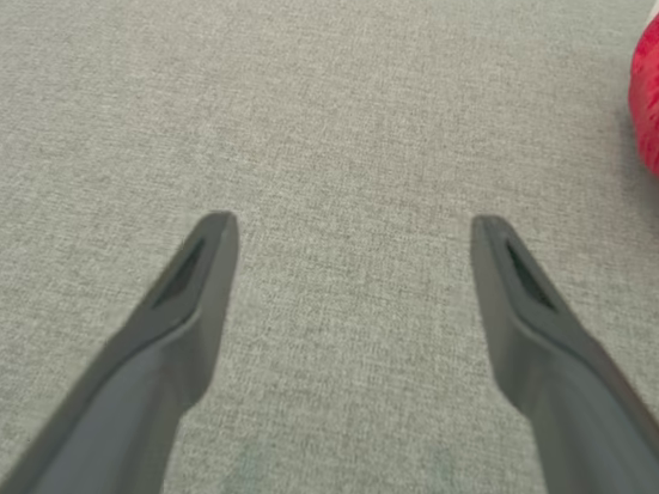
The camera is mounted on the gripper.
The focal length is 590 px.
farthest of pixel (281, 489) and pixel (68, 169): pixel (68, 169)
z offset pixel (269, 102) from pixel (340, 395): 7.7 centimeters
pixel (157, 365) observed depth: 7.6 centimeters
pixel (525, 353) camera range: 8.0 centimeters
3D distance between pixel (157, 365) and pixel (68, 169): 15.7 centimeters
pixel (240, 439) distance from pixel (525, 353): 9.5 centimeters
depth to pixel (240, 439): 15.4 centimeters
